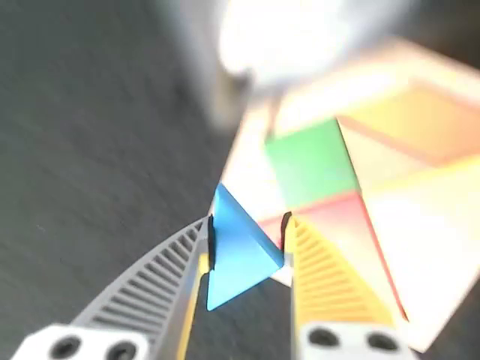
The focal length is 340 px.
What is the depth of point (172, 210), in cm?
19.3
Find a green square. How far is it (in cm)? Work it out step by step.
Location: (310, 159)
Edges: (277, 177), (347, 153)
Size in pixels = √((347 - 277)² + (177 - 153)²) = 74 px
Physical size ≈ 3.4 cm
Depth = focal length · physical size / size in pixels = 340 · 3.4 / 74 = 15.6 cm
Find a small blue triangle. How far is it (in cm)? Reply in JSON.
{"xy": [247, 256], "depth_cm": 12.2}
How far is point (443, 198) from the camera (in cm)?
15.1
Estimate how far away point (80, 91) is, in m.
0.19
